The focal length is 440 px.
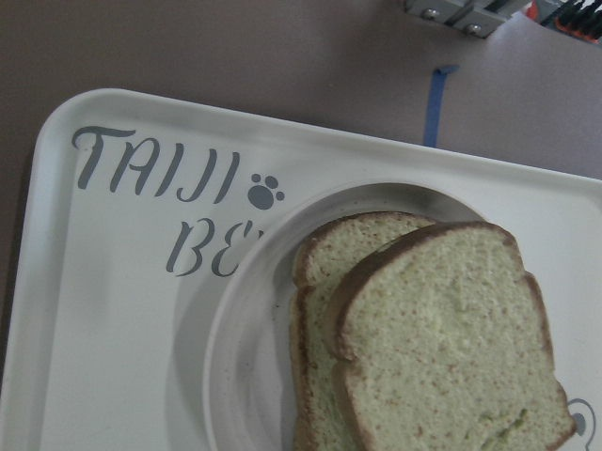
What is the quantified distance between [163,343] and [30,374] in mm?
59

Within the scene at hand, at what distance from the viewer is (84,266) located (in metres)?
0.214

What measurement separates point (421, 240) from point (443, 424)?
0.084 meters

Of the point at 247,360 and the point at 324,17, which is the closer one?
the point at 247,360

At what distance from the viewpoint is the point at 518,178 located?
1.009 ft

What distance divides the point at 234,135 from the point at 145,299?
0.100 m

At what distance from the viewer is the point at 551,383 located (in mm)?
219

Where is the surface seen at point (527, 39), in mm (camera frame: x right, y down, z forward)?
(169, -141, 326)

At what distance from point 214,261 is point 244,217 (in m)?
0.029

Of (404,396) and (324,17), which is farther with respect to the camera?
(324,17)

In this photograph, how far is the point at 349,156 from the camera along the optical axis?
267 mm

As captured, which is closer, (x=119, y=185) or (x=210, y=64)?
(x=119, y=185)

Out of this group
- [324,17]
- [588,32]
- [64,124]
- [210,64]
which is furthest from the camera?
[588,32]

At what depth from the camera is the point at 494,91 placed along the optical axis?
1.020 ft

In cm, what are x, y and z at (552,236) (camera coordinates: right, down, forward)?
(18.1, 0.6, 31.6)

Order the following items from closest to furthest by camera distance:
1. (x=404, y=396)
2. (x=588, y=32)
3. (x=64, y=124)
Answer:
1. (x=404, y=396)
2. (x=64, y=124)
3. (x=588, y=32)

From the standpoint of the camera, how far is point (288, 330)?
24.3cm

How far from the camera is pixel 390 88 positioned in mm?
282

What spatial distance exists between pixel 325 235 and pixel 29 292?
144 millimetres

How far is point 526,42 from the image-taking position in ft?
1.068

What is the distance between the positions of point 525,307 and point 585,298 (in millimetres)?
142

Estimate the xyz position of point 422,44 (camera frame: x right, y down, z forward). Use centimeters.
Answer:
(8.1, -12.3, 29.4)

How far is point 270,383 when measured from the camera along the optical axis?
0.781 feet
